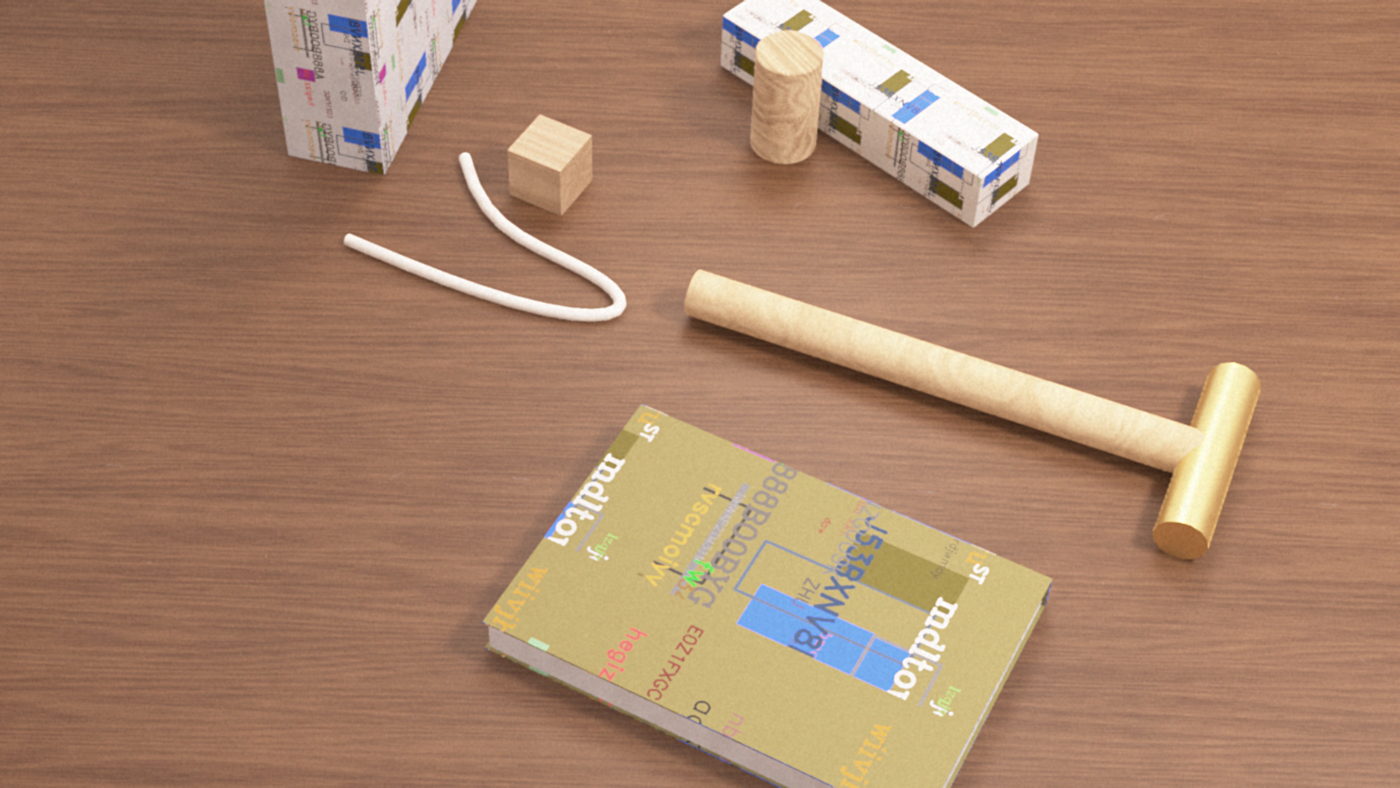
viewer distance to the book at pixel x=768, y=615 ... 99.3 cm
depth of the box at pixel x=895, y=109 ... 119.6 cm
distance between the hammer at pixel x=1019, y=398 and the book at pixel x=768, y=615 ... 18.5 cm
pixel x=794, y=103 depth from viewpoint ... 118.6 cm
